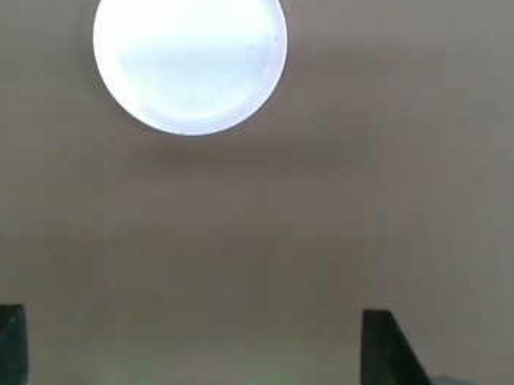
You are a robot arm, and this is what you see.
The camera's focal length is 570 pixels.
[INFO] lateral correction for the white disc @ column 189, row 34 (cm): left by 3
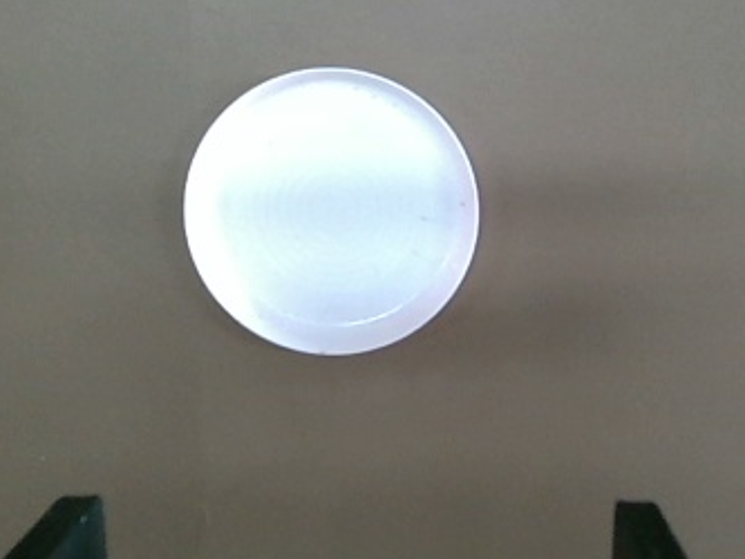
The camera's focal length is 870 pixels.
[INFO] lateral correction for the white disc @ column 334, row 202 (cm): left by 4
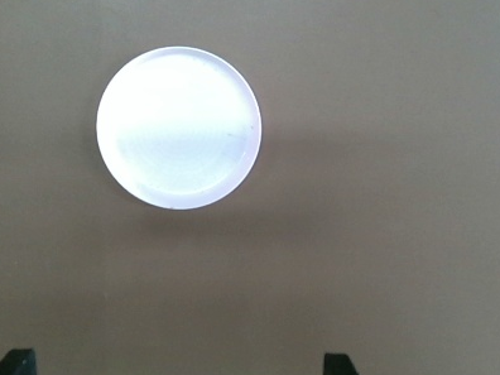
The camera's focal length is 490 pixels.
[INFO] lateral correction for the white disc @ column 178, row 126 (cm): left by 3
